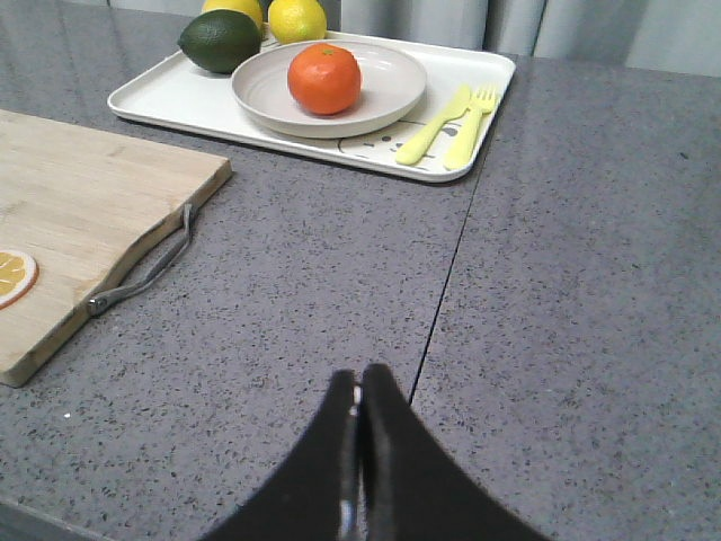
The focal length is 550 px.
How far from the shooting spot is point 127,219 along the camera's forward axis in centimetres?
41.3

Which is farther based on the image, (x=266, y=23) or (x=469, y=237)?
(x=266, y=23)

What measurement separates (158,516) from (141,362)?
98 mm

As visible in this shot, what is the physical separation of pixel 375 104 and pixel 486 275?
0.266m

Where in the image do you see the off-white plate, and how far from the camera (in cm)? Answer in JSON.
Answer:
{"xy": [390, 96], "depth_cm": 59.0}

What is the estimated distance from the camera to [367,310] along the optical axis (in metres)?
0.362

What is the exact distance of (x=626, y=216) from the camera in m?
0.436

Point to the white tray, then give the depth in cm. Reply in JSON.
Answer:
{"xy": [169, 100], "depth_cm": 58.8}

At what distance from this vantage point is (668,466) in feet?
0.920

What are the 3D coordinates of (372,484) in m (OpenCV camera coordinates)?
(0.002, 0.036, 0.088)

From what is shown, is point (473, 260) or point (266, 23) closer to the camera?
point (473, 260)

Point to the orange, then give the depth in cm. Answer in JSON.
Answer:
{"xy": [323, 78], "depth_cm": 51.7}

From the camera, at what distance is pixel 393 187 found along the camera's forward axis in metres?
0.470

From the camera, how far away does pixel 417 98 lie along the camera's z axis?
1.766ft

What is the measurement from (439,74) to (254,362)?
431mm

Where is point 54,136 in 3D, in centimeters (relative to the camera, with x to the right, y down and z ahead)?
(-27.2, -10.8, 50.4)

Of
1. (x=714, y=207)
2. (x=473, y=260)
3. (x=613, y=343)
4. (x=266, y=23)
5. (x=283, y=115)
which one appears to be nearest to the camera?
(x=613, y=343)

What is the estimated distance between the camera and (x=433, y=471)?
0.075m

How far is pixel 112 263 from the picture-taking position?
1.235 ft

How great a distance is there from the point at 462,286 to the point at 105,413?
23.1cm
